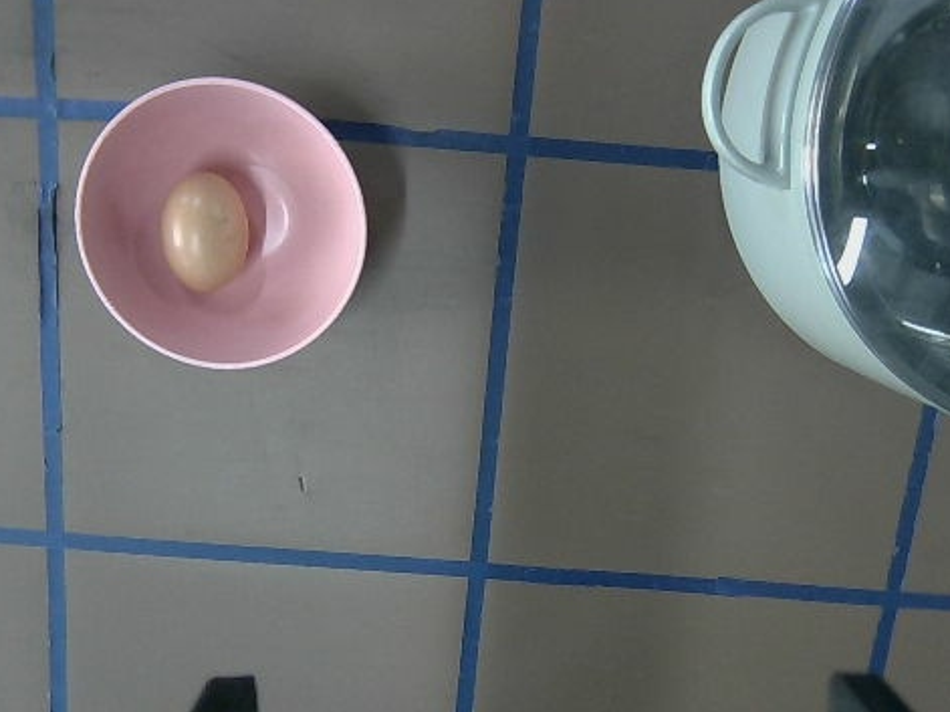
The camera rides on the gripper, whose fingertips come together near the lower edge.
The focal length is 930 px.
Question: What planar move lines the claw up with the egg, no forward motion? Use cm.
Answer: left by 14.0 centimeters; up by 9.6 centimeters

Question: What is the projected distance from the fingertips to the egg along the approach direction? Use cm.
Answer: about 30.3 centimeters

